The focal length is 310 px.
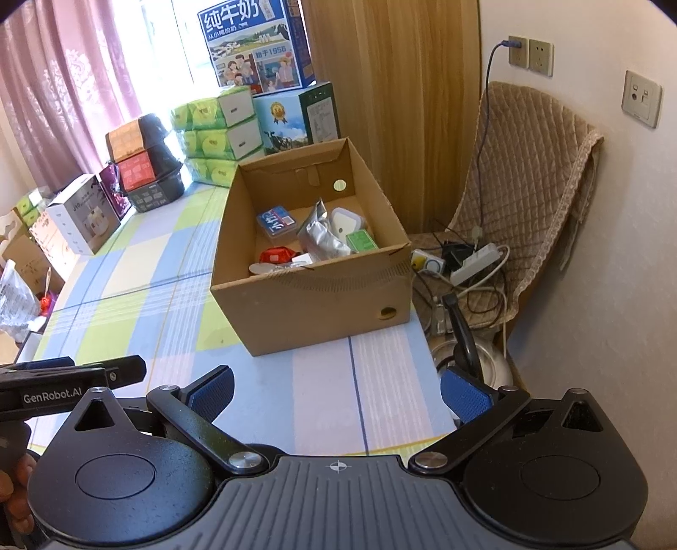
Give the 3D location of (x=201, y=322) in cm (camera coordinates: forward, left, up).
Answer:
(46.3, 21.4, -4.6)

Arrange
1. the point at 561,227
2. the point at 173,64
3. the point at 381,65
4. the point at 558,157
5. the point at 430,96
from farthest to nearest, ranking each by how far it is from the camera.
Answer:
the point at 173,64 → the point at 430,96 → the point at 381,65 → the point at 561,227 → the point at 558,157

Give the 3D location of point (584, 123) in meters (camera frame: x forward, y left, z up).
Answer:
(0.404, -0.476, 0.326)

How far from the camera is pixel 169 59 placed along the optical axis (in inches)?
48.37

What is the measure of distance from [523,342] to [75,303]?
1.300 meters

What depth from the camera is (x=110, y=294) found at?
55.3cm

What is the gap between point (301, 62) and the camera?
57.8 cm

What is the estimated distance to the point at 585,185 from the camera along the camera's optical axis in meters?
0.480

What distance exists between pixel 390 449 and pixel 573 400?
263 millimetres

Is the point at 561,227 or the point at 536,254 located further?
the point at 536,254

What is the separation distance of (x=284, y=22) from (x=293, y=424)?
2.474 ft

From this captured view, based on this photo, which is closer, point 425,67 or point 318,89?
point 318,89

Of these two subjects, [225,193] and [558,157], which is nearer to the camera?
[558,157]

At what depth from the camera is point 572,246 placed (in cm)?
60.7

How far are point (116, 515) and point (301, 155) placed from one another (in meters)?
0.588

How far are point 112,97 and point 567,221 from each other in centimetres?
203.8

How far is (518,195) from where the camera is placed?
26.48 inches

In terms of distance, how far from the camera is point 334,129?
2.349ft

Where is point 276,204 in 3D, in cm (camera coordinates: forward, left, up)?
(61.0, 12.2, 17.7)

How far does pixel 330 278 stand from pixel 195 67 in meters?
1.818

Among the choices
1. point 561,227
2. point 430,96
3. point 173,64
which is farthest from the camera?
point 173,64

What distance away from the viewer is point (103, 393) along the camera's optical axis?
0.070 meters

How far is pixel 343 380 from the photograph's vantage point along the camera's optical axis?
0.363 metres
